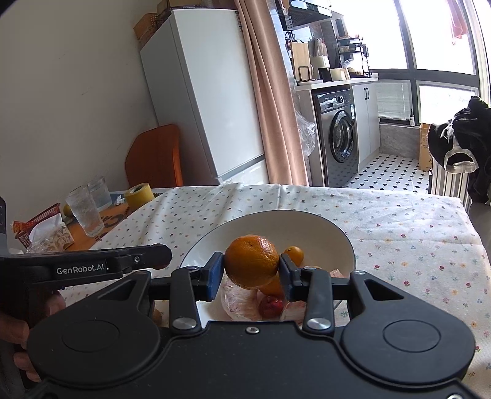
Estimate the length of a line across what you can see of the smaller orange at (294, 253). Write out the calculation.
Real size ≈ 2.4 cm
Edge pixels: (288, 247), (302, 261)
Size in the image = √((302 - 288)² + (261 - 247)²) = 20 px
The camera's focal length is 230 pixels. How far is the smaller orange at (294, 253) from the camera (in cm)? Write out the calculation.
Distance = focal length · real size / size in the image = 230 · 2.4 / 20 = 27.6 cm
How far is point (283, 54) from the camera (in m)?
1.07
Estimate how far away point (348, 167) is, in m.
1.88
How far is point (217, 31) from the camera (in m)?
0.88
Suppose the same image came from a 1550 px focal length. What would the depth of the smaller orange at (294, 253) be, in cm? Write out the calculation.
Distance = focal length · real size / size in the image = 1550 · 2.4 / 20 = 186.0 cm
